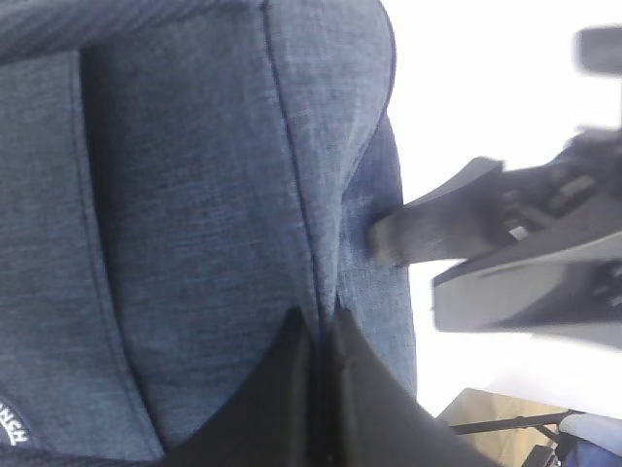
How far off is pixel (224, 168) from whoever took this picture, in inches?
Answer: 4.5 in
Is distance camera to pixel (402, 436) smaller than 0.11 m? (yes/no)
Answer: yes
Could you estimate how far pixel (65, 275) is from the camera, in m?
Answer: 0.121 m
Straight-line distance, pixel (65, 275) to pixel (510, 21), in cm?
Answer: 73.1 cm
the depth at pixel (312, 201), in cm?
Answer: 10.7 cm
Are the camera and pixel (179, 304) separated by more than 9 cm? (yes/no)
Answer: yes
